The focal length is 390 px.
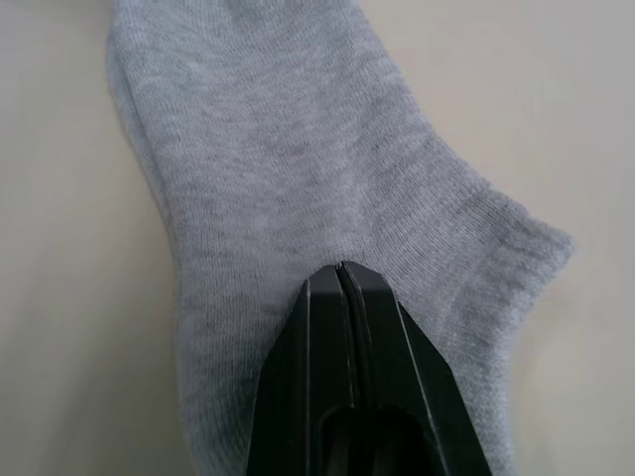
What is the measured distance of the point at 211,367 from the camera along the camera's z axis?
7.9cm

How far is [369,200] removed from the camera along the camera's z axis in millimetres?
102

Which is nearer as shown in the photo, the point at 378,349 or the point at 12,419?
the point at 378,349

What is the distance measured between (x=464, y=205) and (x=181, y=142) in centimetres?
7.6

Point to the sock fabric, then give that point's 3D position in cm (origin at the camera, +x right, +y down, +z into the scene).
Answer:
(287, 149), at (-0.8, -2.4, 10.7)

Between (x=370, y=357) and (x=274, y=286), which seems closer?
(x=370, y=357)

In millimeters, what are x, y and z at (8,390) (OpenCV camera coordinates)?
(-72, 36, 89)

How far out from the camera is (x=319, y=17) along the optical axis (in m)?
0.123

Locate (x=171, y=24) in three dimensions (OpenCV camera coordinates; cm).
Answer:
(-4.7, -6.8, 12.4)

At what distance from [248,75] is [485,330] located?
98 millimetres

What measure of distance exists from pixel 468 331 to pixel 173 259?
7.2cm

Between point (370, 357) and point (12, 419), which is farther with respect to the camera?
point (12, 419)

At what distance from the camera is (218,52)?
12.3 cm

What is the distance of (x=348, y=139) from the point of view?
4.19 inches

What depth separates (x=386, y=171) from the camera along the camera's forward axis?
103mm

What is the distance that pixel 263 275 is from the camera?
3.62 inches

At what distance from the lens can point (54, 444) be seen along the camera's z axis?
84 millimetres

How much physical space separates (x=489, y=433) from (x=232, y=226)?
0.071 metres
